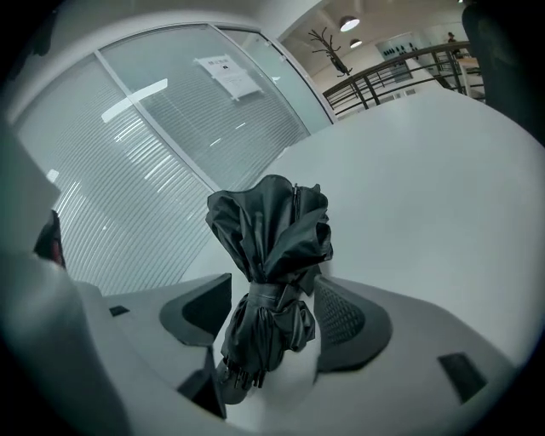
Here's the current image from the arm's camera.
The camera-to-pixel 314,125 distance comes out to 120.1 centimeters.
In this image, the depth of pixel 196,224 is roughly 55.0 centimeters.
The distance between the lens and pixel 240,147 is 67.8 centimeters.
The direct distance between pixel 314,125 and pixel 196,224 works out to 145.3 centimeters.
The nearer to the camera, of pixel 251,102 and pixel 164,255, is pixel 164,255.
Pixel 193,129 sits 51.5 centimeters from the camera.
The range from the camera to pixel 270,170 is 67.8 centimeters.
